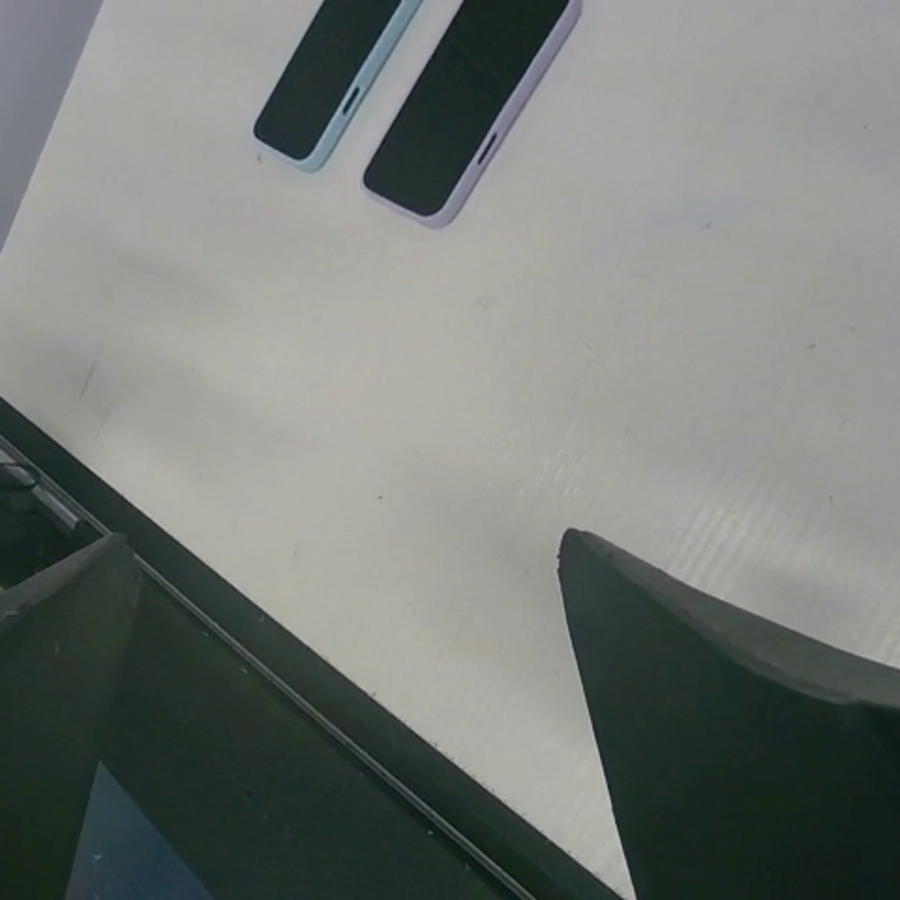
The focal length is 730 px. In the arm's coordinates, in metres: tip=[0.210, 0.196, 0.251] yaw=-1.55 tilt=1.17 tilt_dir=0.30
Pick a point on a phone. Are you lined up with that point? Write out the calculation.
Phone: at (495, 51)
Where the gripper would land, going straight down: (626, 580)
Gap right in the picture: about -0.046 m
Gap up in the picture: about 0.304 m
Picture right, in the arm's axes = (cos(yaw), sin(yaw)) = (cos(-1.55), sin(-1.55)) = (0.021, -1.000)
Picture up, in the arm's axes = (-sin(yaw), cos(yaw)) = (1.000, 0.021)
Move = gap right * picture right + gap up * picture up = -0.046 * (0.021, -1.000) + 0.304 * (1.000, 0.021) = (0.303, 0.052) m
Goal = tip + move = (0.210, 0.196) + (0.303, 0.052) = (0.513, 0.248) m
Length of the move = sqrt(0.303^2 + 0.052^2) = 0.307 m
Lined up (within 0.02 m)? 0.307 >= 0.02, so no
